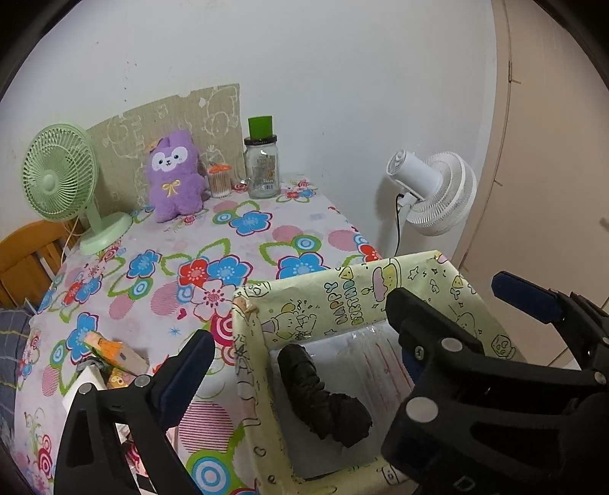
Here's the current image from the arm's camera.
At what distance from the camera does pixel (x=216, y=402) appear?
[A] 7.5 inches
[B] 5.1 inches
A

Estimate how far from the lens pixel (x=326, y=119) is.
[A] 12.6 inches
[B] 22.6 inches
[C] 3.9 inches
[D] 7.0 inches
B

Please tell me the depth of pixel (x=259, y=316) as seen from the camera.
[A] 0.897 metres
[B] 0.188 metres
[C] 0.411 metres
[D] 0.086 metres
B

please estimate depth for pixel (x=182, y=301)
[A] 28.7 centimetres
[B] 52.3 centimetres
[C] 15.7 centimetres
A

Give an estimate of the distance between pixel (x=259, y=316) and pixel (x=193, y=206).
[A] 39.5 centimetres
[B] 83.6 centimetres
A

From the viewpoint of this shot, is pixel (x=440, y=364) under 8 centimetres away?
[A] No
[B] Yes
B

